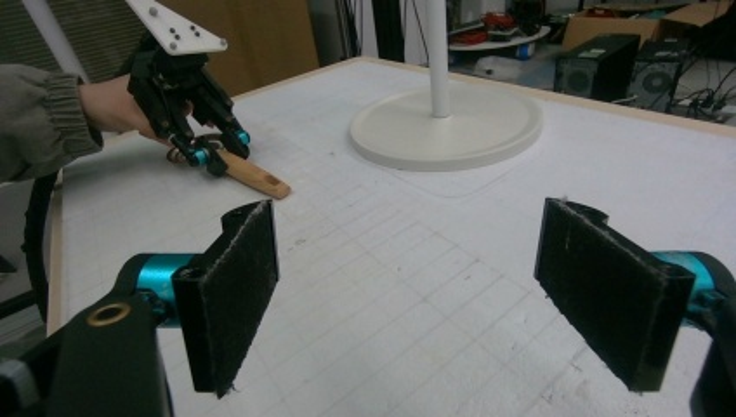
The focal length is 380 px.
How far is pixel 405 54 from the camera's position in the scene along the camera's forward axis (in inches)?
62.65

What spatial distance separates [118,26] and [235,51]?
65.5 centimetres

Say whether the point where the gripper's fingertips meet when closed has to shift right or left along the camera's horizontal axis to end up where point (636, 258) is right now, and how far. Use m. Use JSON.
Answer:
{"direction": "right", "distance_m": 0.040}

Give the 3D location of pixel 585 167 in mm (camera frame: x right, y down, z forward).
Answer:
(182, -34, 314)

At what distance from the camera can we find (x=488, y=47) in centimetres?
259.4

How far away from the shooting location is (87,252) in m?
0.320

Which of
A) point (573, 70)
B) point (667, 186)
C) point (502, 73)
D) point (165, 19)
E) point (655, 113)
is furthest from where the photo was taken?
point (502, 73)

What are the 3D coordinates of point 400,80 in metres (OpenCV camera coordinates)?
(0.049, -0.198, 0.589)

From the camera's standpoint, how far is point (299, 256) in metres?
0.275

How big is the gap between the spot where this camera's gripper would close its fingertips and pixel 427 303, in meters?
0.124

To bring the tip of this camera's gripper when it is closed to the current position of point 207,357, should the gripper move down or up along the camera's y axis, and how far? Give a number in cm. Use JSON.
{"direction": "down", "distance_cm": 2.0}

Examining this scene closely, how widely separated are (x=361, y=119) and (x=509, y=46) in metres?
2.563

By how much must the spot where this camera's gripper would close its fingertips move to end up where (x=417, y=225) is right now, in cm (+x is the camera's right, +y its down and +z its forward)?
(2.8, 0.6, 17.3)

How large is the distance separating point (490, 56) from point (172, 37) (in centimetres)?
282.7

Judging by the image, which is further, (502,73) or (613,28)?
(502,73)

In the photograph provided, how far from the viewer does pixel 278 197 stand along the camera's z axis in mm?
343

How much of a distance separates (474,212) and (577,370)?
0.133 meters

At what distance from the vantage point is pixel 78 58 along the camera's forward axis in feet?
6.227

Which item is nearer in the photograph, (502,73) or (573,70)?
(573,70)

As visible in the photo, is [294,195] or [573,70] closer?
[294,195]

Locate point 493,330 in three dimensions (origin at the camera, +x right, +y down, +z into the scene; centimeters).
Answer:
(6.7, 6.6, 20.1)

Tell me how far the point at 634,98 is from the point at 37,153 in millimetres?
1746

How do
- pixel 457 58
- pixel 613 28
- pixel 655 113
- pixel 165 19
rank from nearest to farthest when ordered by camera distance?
pixel 165 19 < pixel 655 113 < pixel 613 28 < pixel 457 58

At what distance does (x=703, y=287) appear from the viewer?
6.7cm

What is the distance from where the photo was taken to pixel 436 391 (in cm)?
17.9

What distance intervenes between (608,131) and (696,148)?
0.225 ft

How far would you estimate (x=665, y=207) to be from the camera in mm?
261
